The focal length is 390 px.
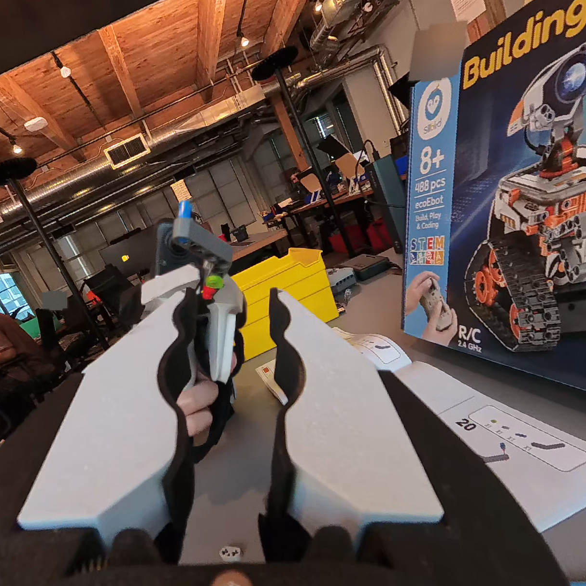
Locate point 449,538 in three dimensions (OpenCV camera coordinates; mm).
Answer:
(24, 39, 61)

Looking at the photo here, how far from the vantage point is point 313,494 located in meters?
0.067

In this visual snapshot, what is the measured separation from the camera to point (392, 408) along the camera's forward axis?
8.5cm

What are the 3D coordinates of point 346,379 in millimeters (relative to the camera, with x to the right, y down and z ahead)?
(12, 21, 92)

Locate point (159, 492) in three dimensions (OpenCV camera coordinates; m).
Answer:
(-0.024, 0.036, 0.064)

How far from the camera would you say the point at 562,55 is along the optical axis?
9.85 inches

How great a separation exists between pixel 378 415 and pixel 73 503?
60 millimetres

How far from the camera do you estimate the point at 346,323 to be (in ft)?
1.828

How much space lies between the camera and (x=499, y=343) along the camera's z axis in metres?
0.290

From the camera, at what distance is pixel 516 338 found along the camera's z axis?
277 mm

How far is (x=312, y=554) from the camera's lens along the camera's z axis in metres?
0.056

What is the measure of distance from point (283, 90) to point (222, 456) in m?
3.466

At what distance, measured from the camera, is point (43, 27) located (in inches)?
108.63

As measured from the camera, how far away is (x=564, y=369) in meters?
0.246
